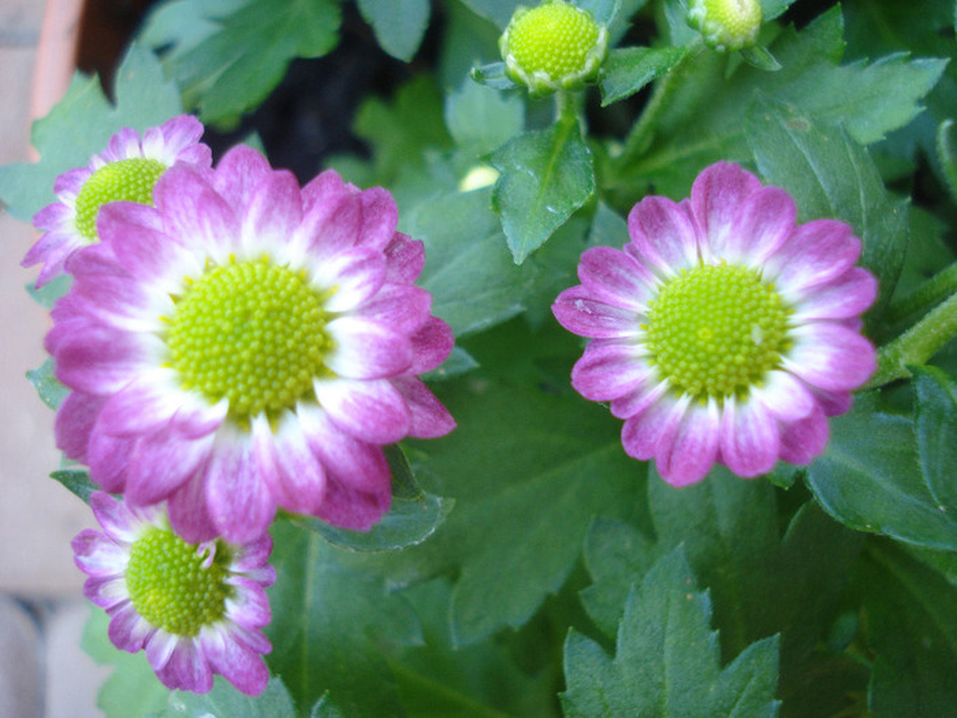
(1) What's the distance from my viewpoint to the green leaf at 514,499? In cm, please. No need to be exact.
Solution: about 16 cm
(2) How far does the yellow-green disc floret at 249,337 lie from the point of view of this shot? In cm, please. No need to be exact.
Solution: about 11 cm
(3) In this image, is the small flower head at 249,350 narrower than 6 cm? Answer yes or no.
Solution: yes
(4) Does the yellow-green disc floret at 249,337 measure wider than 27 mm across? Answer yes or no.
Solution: no
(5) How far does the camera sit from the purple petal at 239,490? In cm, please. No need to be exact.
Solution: about 11 cm
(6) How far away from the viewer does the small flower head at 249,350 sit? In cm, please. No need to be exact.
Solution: about 11 cm
